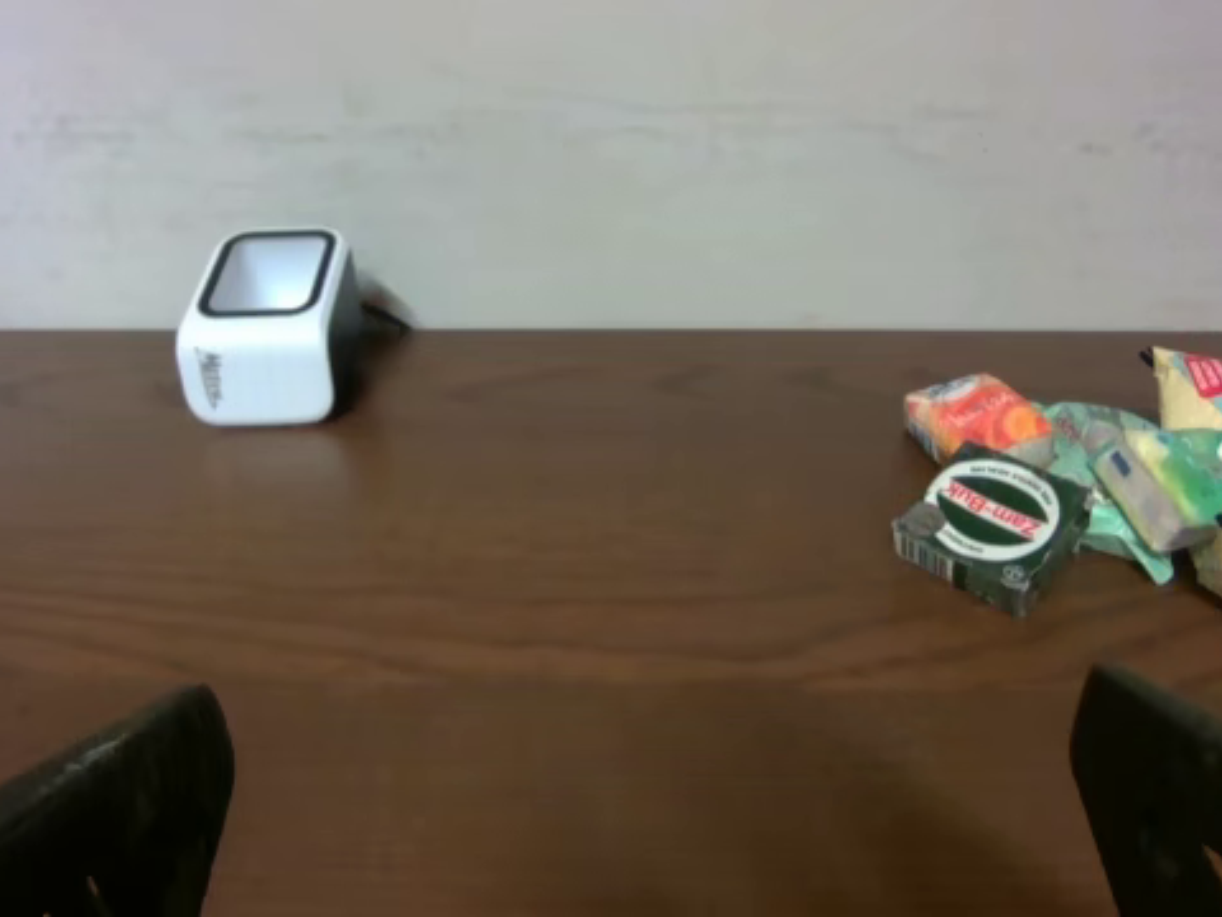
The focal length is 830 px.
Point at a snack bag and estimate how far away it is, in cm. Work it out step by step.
Pixel: (968, 408)
Opposite edges: (906, 416), (1046, 423)
Span in the image = √((1046 - 906)² + (423 - 416)²) = 140 px
True span ≈ 7.2 cm
Depth = focal length × true span / span in the image = 830 × 7.2 / 140 = 42.7 cm
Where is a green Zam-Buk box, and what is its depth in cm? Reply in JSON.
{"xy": [991, 531], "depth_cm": 35.7}
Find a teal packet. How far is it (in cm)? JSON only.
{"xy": [1088, 424], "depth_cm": 42.6}
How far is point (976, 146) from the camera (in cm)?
55.3
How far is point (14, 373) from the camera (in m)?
0.57
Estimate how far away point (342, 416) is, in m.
0.51
